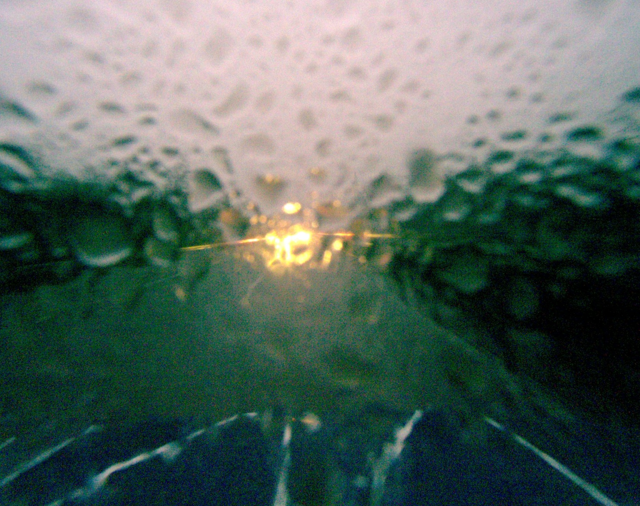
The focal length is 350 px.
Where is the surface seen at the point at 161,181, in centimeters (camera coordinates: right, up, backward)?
(-2870, 1282, -6058)

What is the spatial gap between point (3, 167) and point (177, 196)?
944 inches

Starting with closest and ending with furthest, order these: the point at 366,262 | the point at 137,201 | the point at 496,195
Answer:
the point at 366,262 → the point at 137,201 → the point at 496,195

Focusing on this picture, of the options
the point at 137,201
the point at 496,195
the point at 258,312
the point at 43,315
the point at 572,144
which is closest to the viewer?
the point at 258,312

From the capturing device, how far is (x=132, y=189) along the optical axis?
180 ft

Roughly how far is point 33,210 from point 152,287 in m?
48.4

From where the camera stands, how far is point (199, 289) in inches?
433

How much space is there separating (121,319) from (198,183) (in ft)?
188

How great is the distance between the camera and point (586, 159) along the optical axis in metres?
48.2

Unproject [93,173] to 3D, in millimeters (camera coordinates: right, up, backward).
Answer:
(-37722, 13130, -55105)

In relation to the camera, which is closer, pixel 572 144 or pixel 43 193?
pixel 43 193

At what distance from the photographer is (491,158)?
6581 centimetres

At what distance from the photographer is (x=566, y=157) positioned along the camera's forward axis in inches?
1969

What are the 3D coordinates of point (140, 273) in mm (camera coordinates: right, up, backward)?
(-8802, -998, -16586)

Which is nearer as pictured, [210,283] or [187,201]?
[210,283]

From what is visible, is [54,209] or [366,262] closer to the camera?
[366,262]

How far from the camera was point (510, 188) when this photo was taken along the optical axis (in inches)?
2287

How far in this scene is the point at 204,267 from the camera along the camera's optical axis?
18.3m

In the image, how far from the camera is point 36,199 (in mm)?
45630

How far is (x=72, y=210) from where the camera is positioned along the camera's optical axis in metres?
44.4

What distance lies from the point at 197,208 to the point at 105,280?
45.8 meters

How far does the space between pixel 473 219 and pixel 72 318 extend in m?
65.0

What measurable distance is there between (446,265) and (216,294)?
21.1 feet
